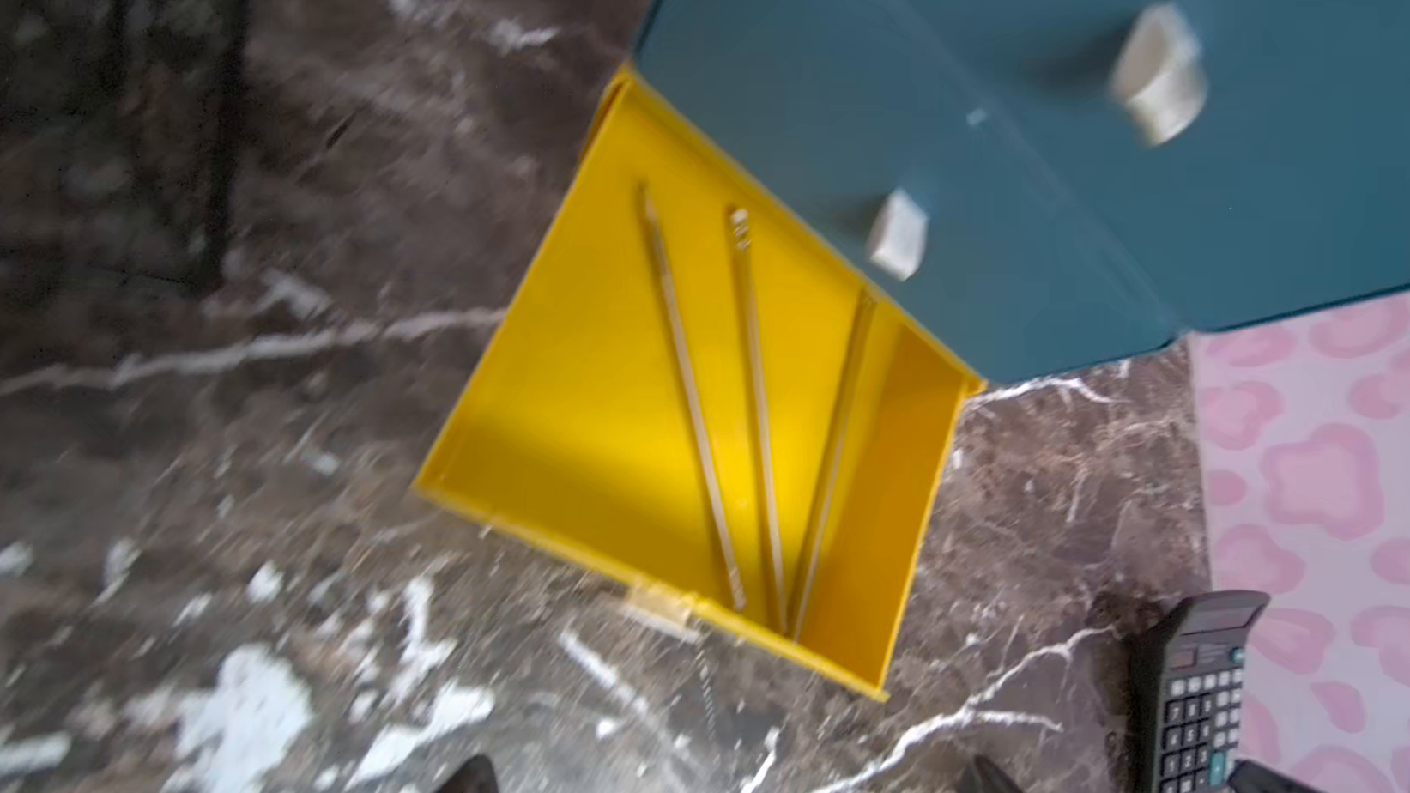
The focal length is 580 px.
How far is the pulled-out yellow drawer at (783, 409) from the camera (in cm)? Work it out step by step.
Real size ≈ 19.6 cm
Edge pixels: (524, 282), (936, 485)
Size in pixels = √((936 − 524)² + (485 − 282)²) = 459 px
Distance from the camera = focal length × real size / size in pixels = 580 × 19.6 / 459 = 24.8 cm
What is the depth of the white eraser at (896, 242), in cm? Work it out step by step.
Real size ≈ 2.4 cm
Edge pixels: (883, 270), (916, 204)
Size in pixels = √((916 − 883)² + (270 − 204)²) = 74 px
Distance from the camera = focal length × real size / size in pixels = 580 × 2.4 / 74 = 18.8 cm
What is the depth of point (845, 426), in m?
0.304
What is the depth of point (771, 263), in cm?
29.5
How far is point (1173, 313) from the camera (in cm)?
17.9
